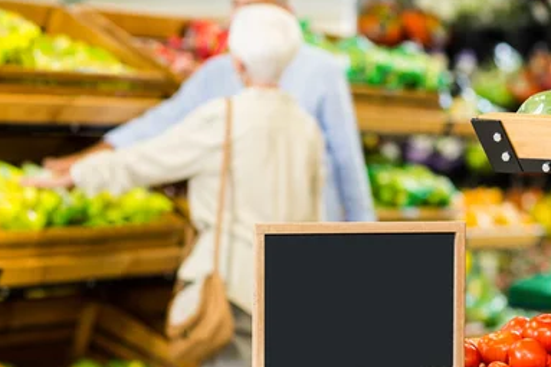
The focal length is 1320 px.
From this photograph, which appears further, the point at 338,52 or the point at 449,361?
the point at 338,52

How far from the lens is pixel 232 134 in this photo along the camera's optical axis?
4.19 meters

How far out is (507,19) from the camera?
9.50 meters

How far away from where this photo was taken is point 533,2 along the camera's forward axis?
31.4 feet

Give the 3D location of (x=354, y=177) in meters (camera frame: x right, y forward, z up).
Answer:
(0.30, 5.10, 0.02)

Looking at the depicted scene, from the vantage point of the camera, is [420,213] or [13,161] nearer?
[13,161]

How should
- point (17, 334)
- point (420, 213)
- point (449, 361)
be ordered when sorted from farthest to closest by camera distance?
point (420, 213), point (17, 334), point (449, 361)

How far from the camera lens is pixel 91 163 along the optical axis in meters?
4.33

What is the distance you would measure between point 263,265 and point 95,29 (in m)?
3.27

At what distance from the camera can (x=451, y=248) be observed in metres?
2.36

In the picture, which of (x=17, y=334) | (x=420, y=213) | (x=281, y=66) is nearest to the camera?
(x=281, y=66)

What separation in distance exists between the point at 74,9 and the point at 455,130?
6.81 ft

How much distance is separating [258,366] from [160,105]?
8.85 feet

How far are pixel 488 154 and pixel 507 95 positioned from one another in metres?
6.99

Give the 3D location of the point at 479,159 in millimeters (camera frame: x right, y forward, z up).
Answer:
(1318, 8535, 158)

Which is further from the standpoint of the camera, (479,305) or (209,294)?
(479,305)

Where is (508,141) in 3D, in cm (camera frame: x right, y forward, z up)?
(40, 225, 7)

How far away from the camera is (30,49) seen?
4.81 meters

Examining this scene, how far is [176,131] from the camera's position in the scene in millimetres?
4278

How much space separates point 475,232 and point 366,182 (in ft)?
5.54

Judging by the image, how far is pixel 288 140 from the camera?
4261 millimetres

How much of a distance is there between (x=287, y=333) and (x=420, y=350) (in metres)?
0.24

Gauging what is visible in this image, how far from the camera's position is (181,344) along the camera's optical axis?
4.29 meters
